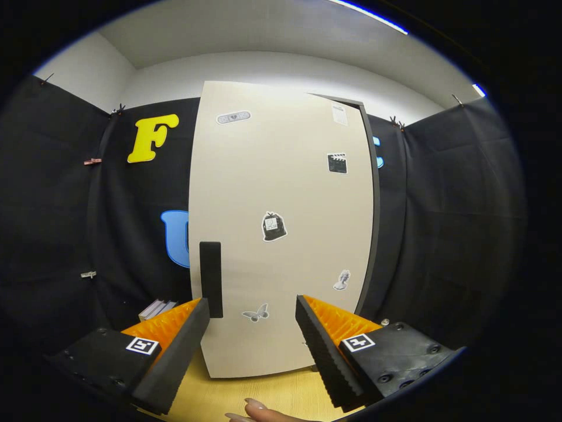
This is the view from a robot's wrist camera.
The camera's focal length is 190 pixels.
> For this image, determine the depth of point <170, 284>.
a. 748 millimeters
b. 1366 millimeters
a. 748 millimeters
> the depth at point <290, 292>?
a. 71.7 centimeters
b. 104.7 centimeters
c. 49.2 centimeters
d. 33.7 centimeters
d. 33.7 centimeters
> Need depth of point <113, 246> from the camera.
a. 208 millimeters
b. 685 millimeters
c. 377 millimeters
b. 685 millimeters
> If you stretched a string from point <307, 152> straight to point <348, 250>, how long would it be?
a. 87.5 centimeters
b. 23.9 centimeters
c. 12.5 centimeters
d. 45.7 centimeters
b. 23.9 centimeters
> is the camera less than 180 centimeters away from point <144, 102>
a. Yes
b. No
a. Yes
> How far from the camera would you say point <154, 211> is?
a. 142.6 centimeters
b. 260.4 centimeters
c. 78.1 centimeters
c. 78.1 centimeters
